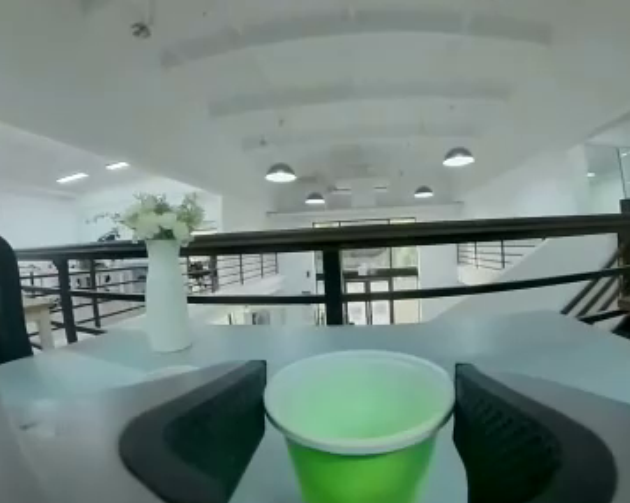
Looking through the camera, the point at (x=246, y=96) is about 4683 mm away.
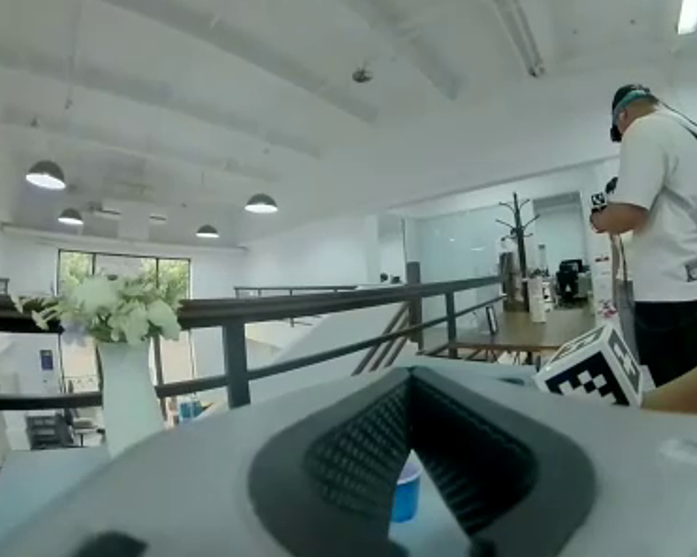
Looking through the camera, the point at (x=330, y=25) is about 2549 mm away.
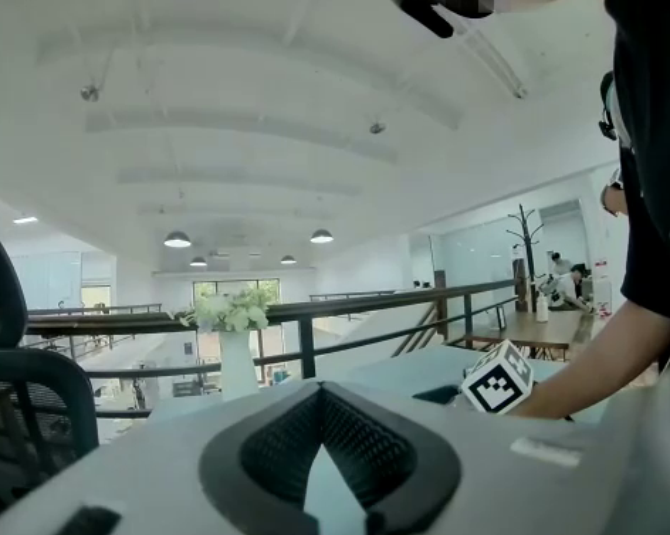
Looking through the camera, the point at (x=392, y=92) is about 2585 mm away.
